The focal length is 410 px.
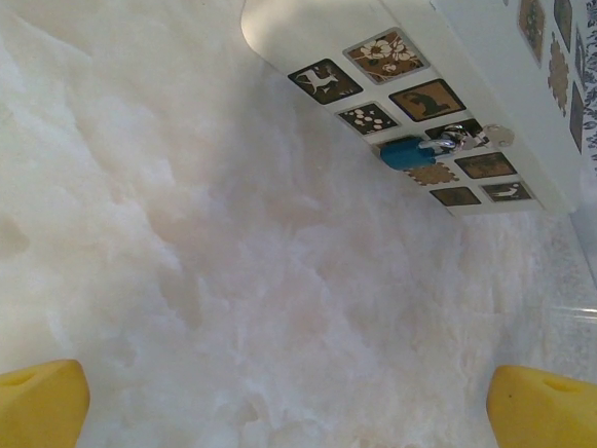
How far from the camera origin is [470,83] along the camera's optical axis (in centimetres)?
18.2

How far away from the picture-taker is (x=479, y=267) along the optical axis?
0.369m

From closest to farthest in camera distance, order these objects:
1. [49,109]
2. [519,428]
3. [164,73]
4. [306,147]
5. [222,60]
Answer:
1. [519,428]
2. [49,109]
3. [164,73]
4. [222,60]
5. [306,147]

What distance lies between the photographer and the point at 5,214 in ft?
0.394

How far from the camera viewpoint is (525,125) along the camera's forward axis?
0.211m

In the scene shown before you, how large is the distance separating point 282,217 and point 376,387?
0.129 meters

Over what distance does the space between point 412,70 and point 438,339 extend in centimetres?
20.7

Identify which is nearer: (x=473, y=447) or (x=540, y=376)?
(x=540, y=376)

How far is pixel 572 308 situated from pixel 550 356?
132 millimetres

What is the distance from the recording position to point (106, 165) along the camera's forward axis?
0.468 feet

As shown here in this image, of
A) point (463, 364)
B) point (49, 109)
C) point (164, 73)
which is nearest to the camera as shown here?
point (49, 109)

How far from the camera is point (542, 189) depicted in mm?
256

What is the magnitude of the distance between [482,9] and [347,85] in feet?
0.213

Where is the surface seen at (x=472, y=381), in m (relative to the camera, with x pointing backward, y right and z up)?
(-0.347, 0.150, -0.136)

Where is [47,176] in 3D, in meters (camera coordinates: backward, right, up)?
(-0.129, -0.082, 0.016)

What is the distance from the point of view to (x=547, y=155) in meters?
0.235

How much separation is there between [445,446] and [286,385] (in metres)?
0.188

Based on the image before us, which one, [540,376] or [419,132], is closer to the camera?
[540,376]

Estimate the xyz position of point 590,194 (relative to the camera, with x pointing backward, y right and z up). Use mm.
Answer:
(-617, 437, 43)

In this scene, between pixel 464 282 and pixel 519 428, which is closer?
pixel 519 428

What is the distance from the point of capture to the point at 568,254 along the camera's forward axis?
0.597m

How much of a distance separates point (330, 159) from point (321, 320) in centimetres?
8.9

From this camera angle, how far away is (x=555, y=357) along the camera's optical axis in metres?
0.528
